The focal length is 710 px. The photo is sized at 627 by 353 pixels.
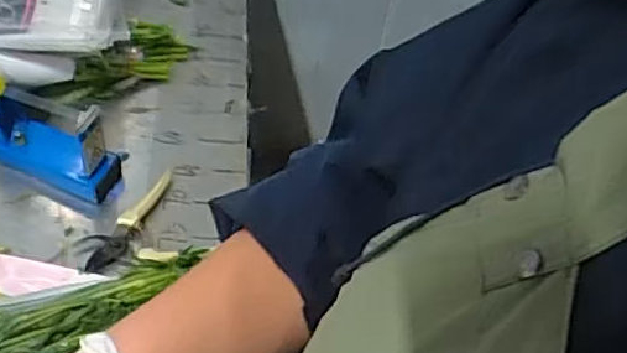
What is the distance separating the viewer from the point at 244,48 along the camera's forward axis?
885mm

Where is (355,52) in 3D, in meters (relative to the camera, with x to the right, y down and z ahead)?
(0.068, -0.219, 1.298)

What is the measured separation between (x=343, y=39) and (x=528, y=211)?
1062 mm

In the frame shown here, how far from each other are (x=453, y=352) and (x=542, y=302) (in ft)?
0.103

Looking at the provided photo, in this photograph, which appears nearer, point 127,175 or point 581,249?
point 581,249

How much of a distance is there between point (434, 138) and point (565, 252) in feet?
0.366

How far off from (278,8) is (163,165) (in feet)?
1.551

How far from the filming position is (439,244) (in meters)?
0.261

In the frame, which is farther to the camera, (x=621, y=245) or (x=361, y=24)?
(x=361, y=24)

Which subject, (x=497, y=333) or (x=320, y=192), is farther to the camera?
(x=320, y=192)

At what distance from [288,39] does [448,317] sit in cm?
103.2

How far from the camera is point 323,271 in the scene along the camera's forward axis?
380 mm

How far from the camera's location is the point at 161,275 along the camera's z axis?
67.8 centimetres

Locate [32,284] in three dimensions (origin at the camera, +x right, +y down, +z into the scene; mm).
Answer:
(-291, 112, 694)

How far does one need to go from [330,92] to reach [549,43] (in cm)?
106.1

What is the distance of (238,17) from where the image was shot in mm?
903

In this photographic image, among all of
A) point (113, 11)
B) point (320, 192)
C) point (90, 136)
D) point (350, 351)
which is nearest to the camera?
point (350, 351)

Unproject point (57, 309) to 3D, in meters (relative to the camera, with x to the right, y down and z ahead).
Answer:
(-0.243, 0.126, 0.640)

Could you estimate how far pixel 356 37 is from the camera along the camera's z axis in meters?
1.278

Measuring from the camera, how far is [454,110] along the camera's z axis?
308 mm

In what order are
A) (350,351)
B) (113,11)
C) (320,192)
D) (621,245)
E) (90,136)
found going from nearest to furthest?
(621,245)
(350,351)
(320,192)
(90,136)
(113,11)

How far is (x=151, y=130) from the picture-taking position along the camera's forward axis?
32.20 inches

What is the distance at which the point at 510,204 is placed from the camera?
0.241 meters
